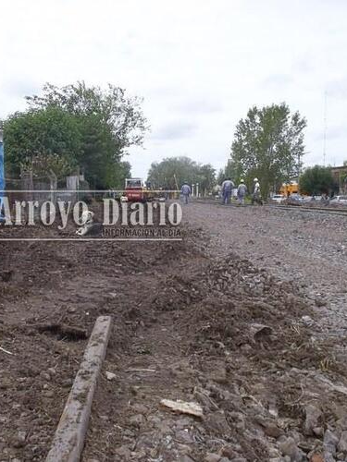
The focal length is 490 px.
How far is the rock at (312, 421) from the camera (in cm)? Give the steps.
Endpoints: (313, 404), (311, 435)
Actual span ≈ 16.9 cm
Span in the image = √((313 - 311)² + (435 - 404)²) = 31 px
Depth = focal length · actual span / span in the image = 490 · 16.9 / 31 = 267.1 cm
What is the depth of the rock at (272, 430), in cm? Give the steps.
Endpoints: (263, 426), (281, 435)
Actual span ≈ 10.7 cm
Span in the image = √((281 - 263)² + (435 - 426)²) = 20 px
Depth = focal length · actual span / span in the image = 490 · 10.7 / 20 = 262.1 cm
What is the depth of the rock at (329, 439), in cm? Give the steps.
Endpoints: (330, 429), (330, 453)
Actual span ≈ 12.3 cm
Span in the image = 453 - 429 = 24 px
Depth = focal length · actual span / span in the image = 490 · 12.3 / 24 = 251.1 cm
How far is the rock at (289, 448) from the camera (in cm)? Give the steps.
Endpoints: (283, 438), (298, 461)
Actual span ≈ 14.1 cm
Span in the image = √((298 - 283)² + (461 - 438)²) = 27 px
Depth = focal length · actual span / span in the image = 490 · 14.1 / 27 = 255.9 cm
